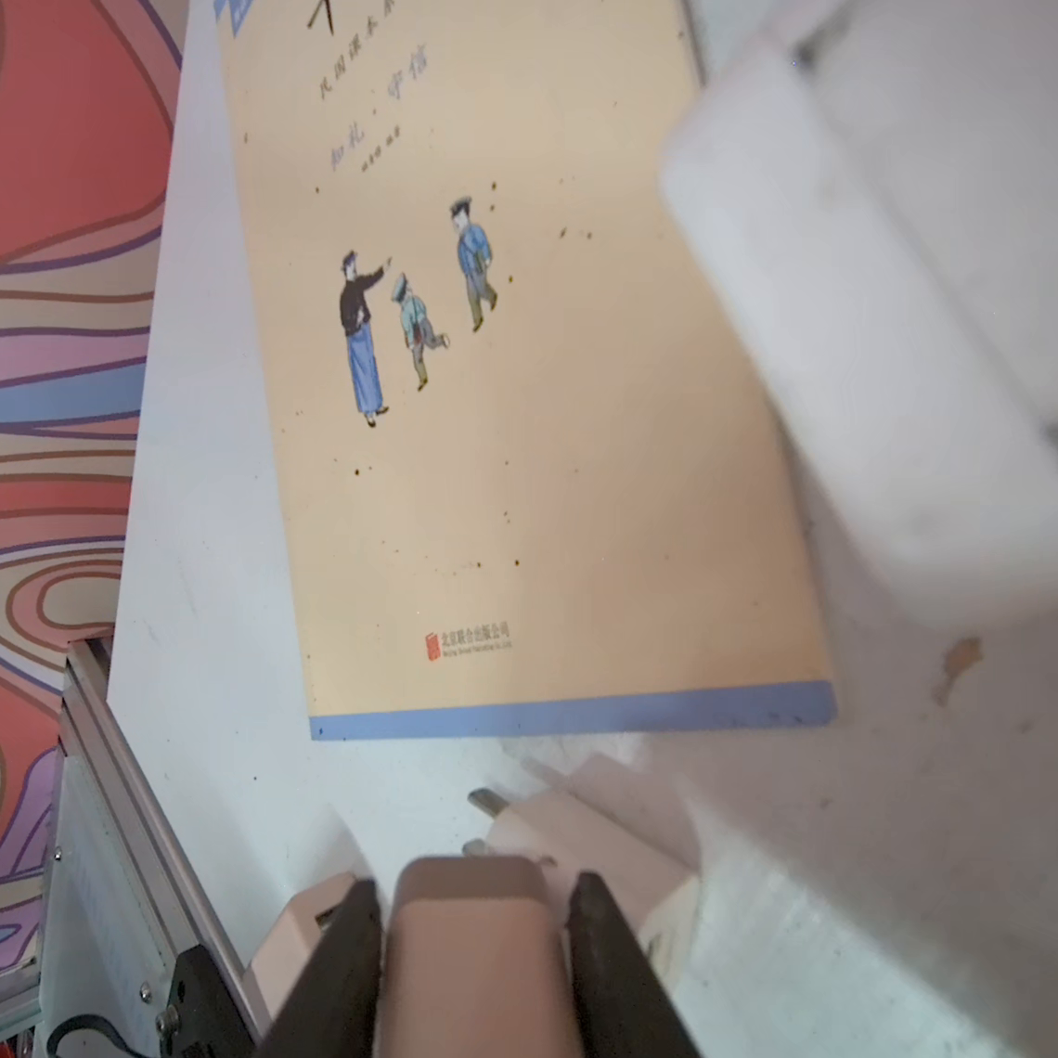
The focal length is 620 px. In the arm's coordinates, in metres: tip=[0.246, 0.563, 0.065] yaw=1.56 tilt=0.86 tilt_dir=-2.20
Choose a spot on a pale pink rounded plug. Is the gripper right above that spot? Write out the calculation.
Pale pink rounded plug: pixel (470, 972)
Spot straight below the gripper: (644, 812)
Gap right in the image ≈ 0.012 m, after correcting for the viewing angle (in raw pixels, the point is left of the landing spot)
Gap up in the image ≈ 0.004 m
Image right, in the arm's axes = (cos(yaw), sin(yaw)) = (cos(1.56), sin(1.56)) = (0.011, 1.000)
Image up, in the arm's axes = (-sin(yaw), cos(yaw)) = (-1.000, 0.011)
Move = gap right × image right + gap up × image up = 0.012 × (0.011, 1.000) + 0.004 × (-1.000, 0.011) = (-0.004, 0.012) m
New position = tip + move = (0.246, 0.563) + (-0.004, 0.012) = (0.242, 0.575) m
Length of the move = √((-0.004)² + 0.012²) = 0.013 m
Lined up (within 0.02 m)? 0.013 < 0.02, so yes
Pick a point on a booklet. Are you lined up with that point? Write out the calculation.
Booklet: pixel (530, 387)
Spot straight below the gripper: (644, 812)
Gap right in the image ≈ -0.028 m
Gap up in the image ≈ 0.088 m
Image right, in the arm's axes = (cos(yaw), sin(yaw)) = (cos(1.56), sin(1.56)) = (0.011, 1.000)
Image up, in the arm's axes = (-sin(yaw), cos(yaw)) = (-1.000, 0.011)
Move = gap right × image right + gap up × image up = -0.028 × (0.011, 1.000) + 0.088 × (-1.000, 0.011) = (-0.088, -0.027) m
New position = tip + move = (0.246, 0.563) + (-0.088, -0.027) = (0.158, 0.536) m
Length of the move = √((-0.088)² + (-0.027)²) = 0.092 m
Lined up (within 0.02 m)? 0.092 ≥ 0.02, so no
